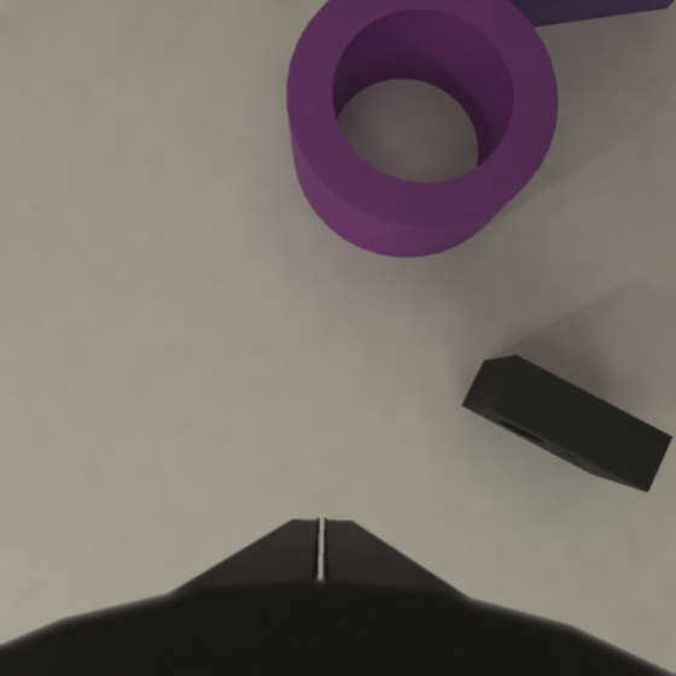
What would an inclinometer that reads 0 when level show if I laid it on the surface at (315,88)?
0°.
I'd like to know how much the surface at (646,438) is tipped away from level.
0°.
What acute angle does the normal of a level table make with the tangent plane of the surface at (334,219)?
0°.
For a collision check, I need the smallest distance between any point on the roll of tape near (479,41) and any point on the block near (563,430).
2.3 inches.
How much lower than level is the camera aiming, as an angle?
84°.
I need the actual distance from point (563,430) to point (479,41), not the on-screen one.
6.6 inches.
